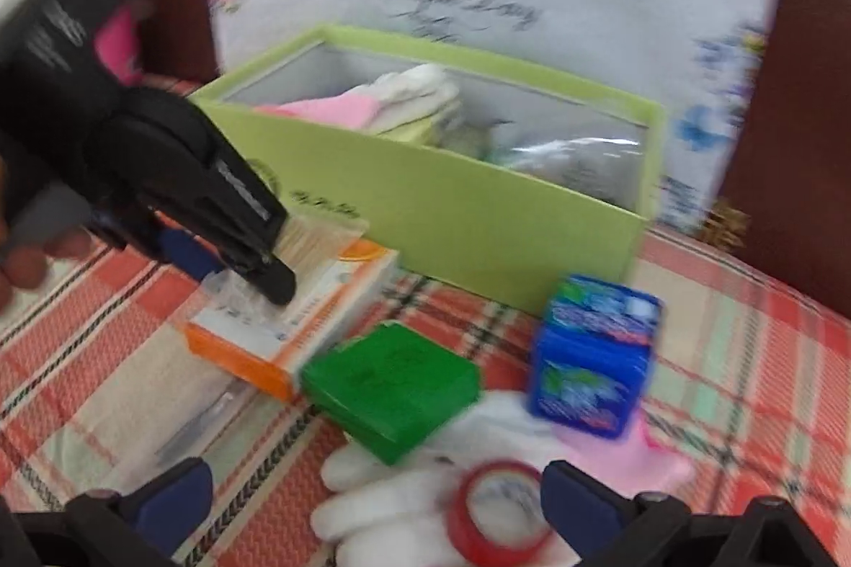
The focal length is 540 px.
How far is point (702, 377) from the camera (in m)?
0.272
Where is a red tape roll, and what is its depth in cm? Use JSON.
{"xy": [499, 516], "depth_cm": 20.7}
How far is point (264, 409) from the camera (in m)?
0.263
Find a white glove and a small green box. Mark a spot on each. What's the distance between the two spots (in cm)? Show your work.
White glove: at (393, 516), depth: about 21.9 cm
Small green box: at (391, 382), depth: about 24.0 cm
Offset across the image: about 5.6 cm
Depth offset = 24.0 - 21.9 = 2.1 cm
Distance = sqrt(offset across the image^2 + depth offset^2) = sqrt(5.6^2 + 2.1^2) = 6.0 cm
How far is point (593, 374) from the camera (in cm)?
22.0
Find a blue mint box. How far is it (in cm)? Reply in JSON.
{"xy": [591, 356], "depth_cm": 21.7}
